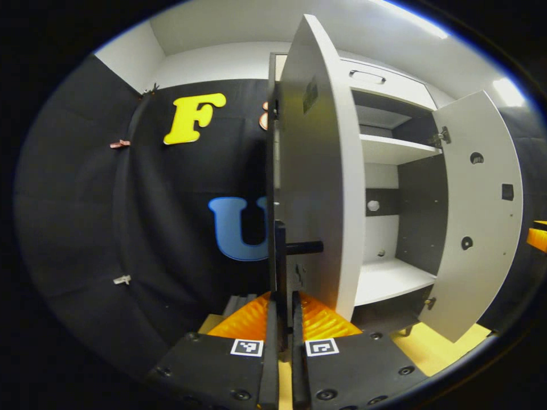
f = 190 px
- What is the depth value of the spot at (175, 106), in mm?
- Its depth is about 675 mm.
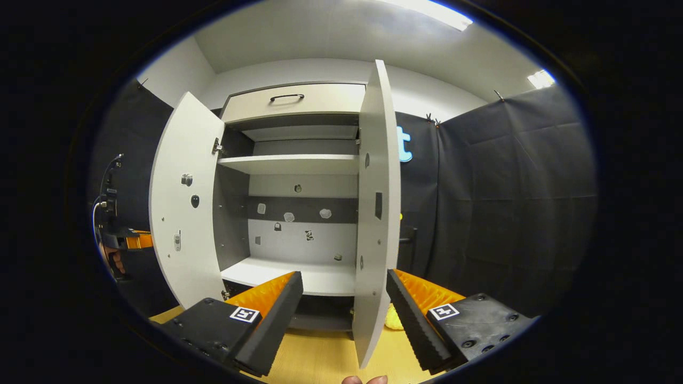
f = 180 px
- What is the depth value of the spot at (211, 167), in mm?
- Its depth is about 412 mm.
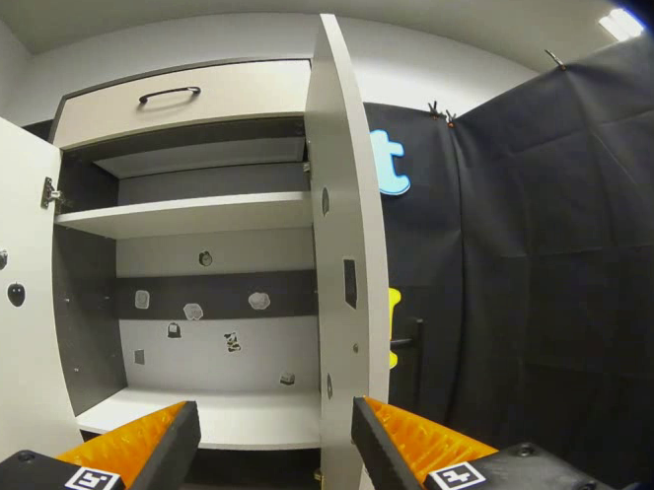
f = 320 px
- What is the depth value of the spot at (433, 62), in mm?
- Its depth is about 1395 mm.
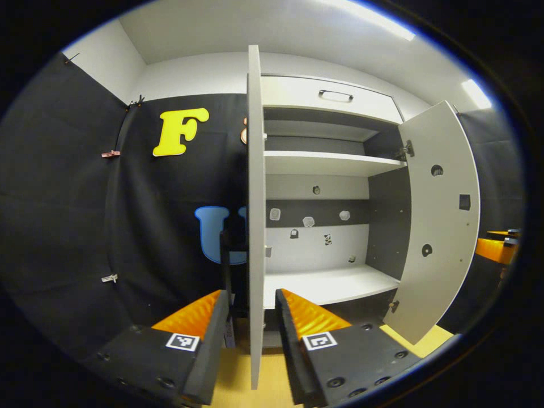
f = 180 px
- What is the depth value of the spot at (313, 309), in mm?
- Its depth is about 100 mm.
